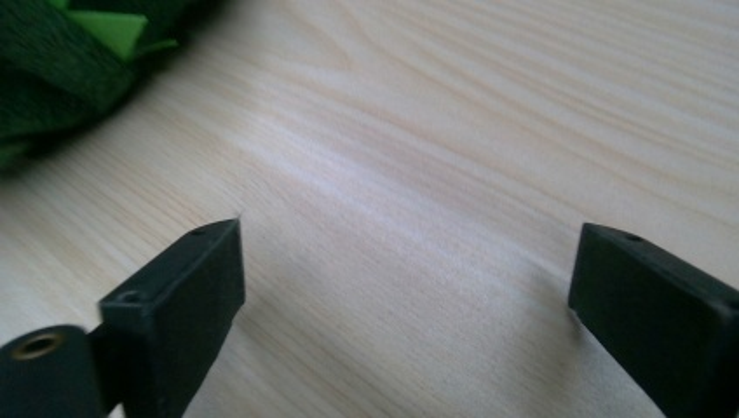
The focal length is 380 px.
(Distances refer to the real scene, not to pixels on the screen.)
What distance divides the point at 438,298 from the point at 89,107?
0.426ft

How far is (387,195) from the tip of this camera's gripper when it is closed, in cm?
1.2

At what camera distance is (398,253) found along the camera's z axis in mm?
109

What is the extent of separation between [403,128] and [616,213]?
0.232ft

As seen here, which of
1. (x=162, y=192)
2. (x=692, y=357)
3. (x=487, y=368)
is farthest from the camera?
(x=162, y=192)

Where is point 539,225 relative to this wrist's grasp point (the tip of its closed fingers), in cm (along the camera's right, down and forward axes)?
(4.2, -0.2, 0.0)

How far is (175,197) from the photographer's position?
0.12m

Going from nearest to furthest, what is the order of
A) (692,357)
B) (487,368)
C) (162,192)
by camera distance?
(692,357) < (487,368) < (162,192)

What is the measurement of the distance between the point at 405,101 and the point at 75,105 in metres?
0.11

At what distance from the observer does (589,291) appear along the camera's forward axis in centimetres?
8.2

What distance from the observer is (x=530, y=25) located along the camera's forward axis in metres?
0.15

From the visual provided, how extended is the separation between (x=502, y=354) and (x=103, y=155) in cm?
13.8

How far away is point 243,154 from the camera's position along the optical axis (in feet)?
0.41

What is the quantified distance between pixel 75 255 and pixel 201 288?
0.07m

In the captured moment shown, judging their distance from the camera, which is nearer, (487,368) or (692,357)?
(692,357)

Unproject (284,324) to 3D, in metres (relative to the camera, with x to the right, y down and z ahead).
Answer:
(-0.022, 0.031, 0.101)

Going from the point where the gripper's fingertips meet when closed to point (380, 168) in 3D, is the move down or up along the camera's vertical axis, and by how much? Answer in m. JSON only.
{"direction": "up", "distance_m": 0.020}

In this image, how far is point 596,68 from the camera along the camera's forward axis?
5.52 inches

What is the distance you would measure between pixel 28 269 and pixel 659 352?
15.5 cm

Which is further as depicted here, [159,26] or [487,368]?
[159,26]

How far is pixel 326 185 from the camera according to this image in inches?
4.70

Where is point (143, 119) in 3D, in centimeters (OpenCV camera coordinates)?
(-7.9, -3.1, 13.2)

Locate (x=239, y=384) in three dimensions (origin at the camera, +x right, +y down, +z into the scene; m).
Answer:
(-0.032, 0.044, 0.094)

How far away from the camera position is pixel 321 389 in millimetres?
94

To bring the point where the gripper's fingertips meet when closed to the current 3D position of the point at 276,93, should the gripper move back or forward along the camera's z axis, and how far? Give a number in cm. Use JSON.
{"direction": "forward", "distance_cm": 2.4}

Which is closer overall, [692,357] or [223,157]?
[692,357]

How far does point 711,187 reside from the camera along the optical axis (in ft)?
0.38
